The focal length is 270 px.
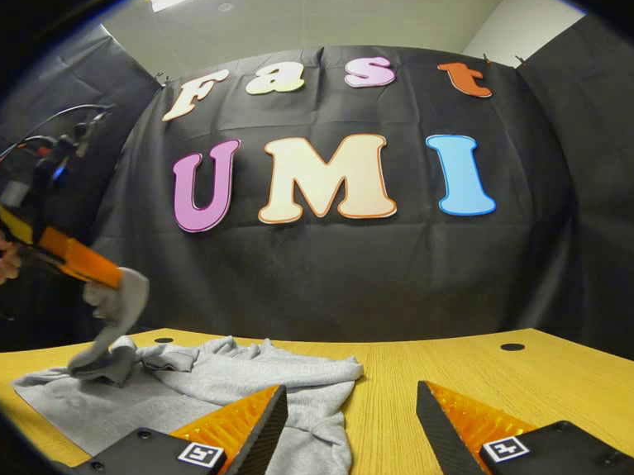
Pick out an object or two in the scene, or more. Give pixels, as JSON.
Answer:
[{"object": "sweatshirt", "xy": [259, 384]}, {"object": "wooden table", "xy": [566, 384]}]

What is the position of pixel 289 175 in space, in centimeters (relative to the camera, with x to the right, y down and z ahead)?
(-8.5, -21.3, 78.5)

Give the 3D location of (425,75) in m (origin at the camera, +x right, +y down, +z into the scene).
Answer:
(0.390, -0.756, 0.809)

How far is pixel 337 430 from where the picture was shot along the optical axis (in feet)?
0.664

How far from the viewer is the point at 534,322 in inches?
23.01

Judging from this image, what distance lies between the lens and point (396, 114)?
2.572 feet

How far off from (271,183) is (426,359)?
684 mm

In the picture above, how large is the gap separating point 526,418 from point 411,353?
1.171 ft

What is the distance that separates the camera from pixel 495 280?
634 millimetres

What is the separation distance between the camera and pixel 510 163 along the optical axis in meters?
0.684

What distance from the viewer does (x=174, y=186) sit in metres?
0.888

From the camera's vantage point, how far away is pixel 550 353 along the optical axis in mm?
332

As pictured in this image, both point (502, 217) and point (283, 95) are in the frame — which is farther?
point (283, 95)

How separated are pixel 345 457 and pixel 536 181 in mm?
978

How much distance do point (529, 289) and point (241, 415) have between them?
862 millimetres

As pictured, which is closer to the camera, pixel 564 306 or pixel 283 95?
pixel 564 306

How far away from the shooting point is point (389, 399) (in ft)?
0.933
